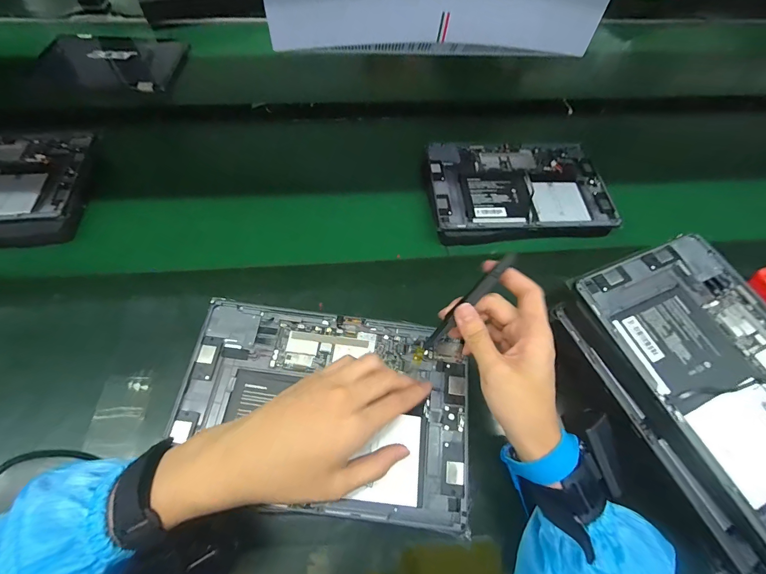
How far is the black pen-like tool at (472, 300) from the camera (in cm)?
29.8
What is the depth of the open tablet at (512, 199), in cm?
50.3
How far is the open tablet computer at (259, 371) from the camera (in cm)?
31.1
